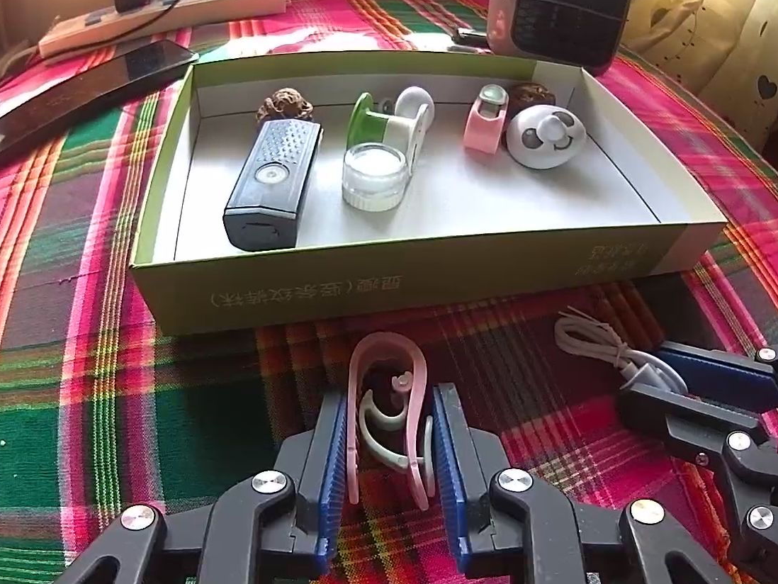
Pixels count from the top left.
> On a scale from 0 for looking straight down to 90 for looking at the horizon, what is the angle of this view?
38°
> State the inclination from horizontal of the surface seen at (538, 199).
1°
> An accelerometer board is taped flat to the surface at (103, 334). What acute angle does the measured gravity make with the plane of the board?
90°
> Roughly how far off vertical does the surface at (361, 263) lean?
0°
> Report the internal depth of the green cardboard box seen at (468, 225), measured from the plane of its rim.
4 cm
